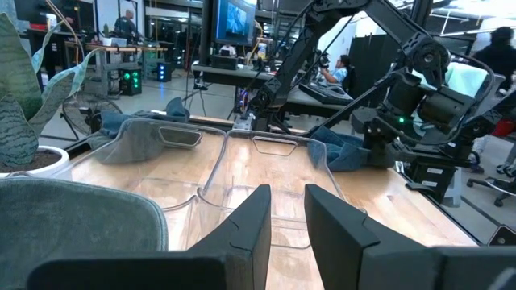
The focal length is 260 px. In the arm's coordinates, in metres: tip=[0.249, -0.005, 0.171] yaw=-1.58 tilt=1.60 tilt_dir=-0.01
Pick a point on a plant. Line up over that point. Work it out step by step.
Plant: pixel (29, 107)
Spot straight below the gripper: below the picture
Error right in the picture ≈ -0.275 m
Error up in the picture ≈ 0.199 m
Picture right, in the arm's axes = (cos(yaw), sin(yaw)) = (cos(-1.58), sin(-1.58)) = (-0.009, -1.000)
Picture up, in the arm's axes = (-sin(yaw), cos(yaw)) = (1.000, -0.009)
Move = error right × picture right + error up × picture up = -0.275 × (-0.009, -1.000) + 0.199 × (1.000, -0.009) = (0.201, 0.273) m
New position = tip + move = (0.249, -0.005) + (0.201, 0.273) = (0.450, 0.268) m
Length of the move = √(0.201² + 0.273²) = 0.339 m
Lined up before moving (within 0.02 m)? 0.339 ≥ 0.02, so no
